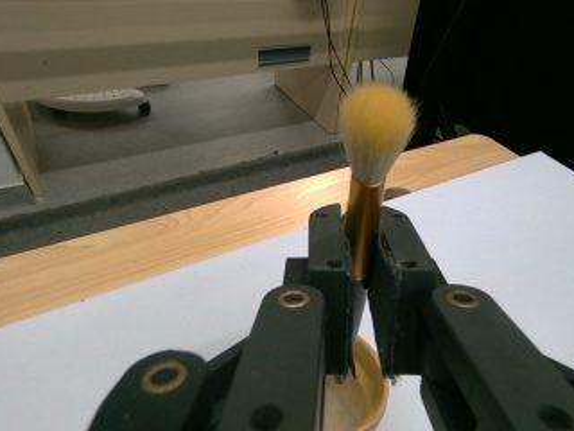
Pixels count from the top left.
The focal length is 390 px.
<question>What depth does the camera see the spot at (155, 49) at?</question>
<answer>1.2 metres</answer>
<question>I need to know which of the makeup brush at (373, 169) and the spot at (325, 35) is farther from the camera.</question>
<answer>The spot at (325, 35)</answer>
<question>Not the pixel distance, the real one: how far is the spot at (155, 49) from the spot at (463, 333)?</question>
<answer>1.4 metres</answer>
